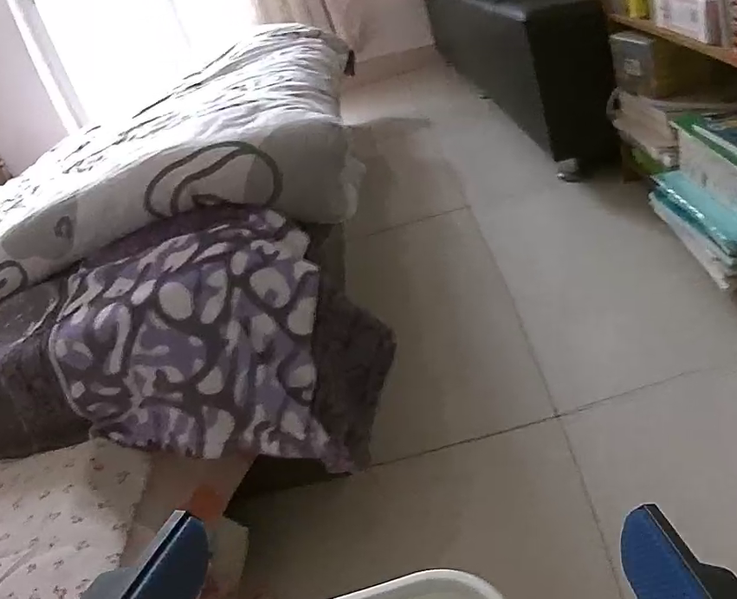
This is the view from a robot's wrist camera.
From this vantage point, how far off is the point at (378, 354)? 54.6 centimeters.
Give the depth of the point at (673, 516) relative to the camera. 47.7 centimeters.
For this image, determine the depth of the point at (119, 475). 46.8 centimeters.
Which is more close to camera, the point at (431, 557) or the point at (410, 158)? The point at (431, 557).
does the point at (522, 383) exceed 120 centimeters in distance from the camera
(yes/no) No.
